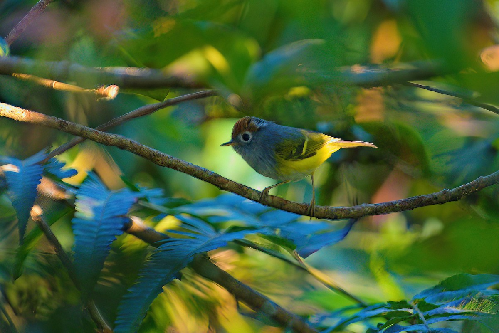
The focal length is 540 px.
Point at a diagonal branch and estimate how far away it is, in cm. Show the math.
Location: (134, 115)
Edge pixels: (45, 160), (215, 90)
Size in the image = sqrt((215 - 45)^2 + (160 - 90)^2) = 184 px
Actual size: about 10.6 cm
Distance from the camera = focal length * actual size / size in the image = 540 * 10.6 / 184 = 31.1 cm
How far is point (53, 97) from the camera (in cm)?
36.6
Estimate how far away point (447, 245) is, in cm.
29.7
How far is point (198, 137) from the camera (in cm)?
44.8
